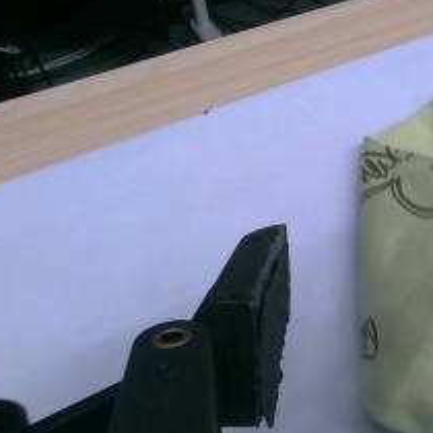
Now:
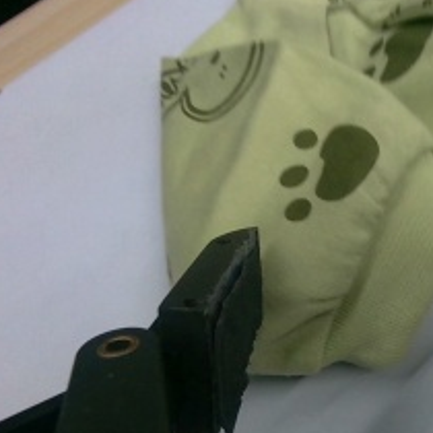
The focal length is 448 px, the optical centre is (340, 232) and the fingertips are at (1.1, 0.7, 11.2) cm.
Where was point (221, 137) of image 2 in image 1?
out of view
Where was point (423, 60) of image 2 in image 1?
out of view
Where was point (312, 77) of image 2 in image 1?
out of view
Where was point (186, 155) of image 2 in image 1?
[396, 239]
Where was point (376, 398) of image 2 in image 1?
out of view
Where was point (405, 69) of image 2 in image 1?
out of view
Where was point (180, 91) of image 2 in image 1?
[390, 177]
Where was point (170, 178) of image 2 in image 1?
[376, 255]
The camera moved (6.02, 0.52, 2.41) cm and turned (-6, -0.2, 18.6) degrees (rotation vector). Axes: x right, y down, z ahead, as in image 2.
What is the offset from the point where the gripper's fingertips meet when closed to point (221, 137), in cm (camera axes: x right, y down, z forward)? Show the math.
In image 1: out of view, so can't triangulate
Depth ≈ 11.6 cm
Right of the camera = (x − centre x) × depth ÷ focal length = (221 − 340) × 11.6 ÷ 448 = -3.1 cm
Down from the camera = (y − centre y) × depth ÷ focal length = (137 − 232) × 11.6 ÷ 448 = -2.5 cm
From the fingertips = (right, down, depth) − fingertips = (-3.1, -2.5, 11.6) − (1.1, 0.7, 11.2) = (-4.2, -3.2, 0.4) cm
Would the fingertips close on that exact spot? no
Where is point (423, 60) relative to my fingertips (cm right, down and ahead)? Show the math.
In image 1: out of view, so can't triangulate
Depth ≈ 13.1 cm
Right of the camera = (x − centre x) × depth ÷ focal length = (423 − 340) × 13.1 ÷ 448 = 2.4 cm
Down from the camera = (y − centre y) × depth ÷ focal length = (60 − 232) × 13.1 ÷ 448 = -5.0 cm
From the fingertips = (right, down, depth) − fingertips = (2.4, -5.0, 13.1) − (1.1, 0.7, 11.2) = (1.3, -5.7, 1.9) cm
Would the fingertips close on that exact spot? no
